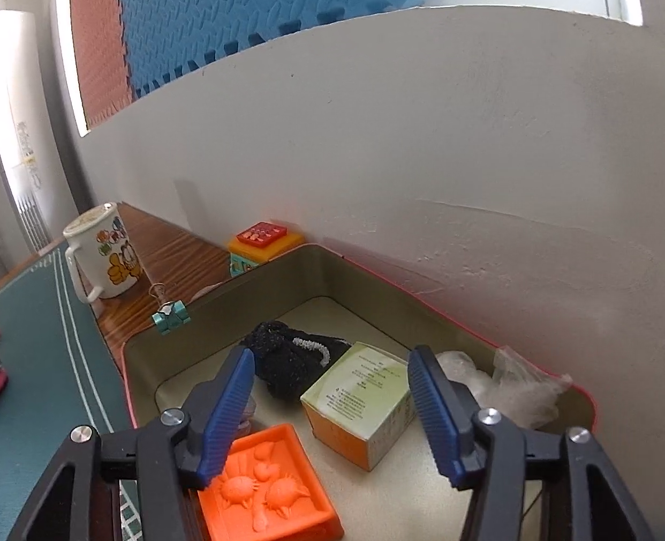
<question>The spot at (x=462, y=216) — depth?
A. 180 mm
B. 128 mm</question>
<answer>A.</answer>
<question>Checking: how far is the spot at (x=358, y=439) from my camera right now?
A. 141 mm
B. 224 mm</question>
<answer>A.</answer>
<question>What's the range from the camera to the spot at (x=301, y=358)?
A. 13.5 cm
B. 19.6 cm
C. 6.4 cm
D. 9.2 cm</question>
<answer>B.</answer>
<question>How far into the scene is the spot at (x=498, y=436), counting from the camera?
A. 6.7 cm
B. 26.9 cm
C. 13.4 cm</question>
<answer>A.</answer>
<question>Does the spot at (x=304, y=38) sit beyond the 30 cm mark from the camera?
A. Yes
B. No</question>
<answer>B.</answer>
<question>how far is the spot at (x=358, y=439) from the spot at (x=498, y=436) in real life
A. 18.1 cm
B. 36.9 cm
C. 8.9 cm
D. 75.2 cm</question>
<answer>C.</answer>
